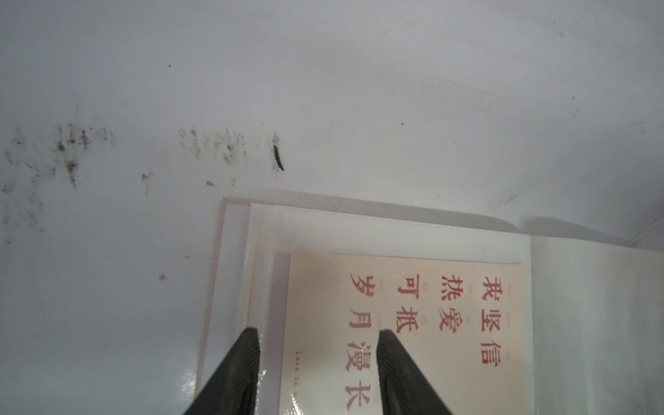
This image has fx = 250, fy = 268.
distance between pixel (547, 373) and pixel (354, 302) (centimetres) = 13.0
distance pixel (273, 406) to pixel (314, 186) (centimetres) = 10.3
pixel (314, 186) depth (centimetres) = 14.5
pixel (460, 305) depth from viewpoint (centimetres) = 14.9
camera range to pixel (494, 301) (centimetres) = 15.3
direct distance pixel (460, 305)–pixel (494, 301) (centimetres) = 2.2
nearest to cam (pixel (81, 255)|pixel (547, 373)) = pixel (81, 255)
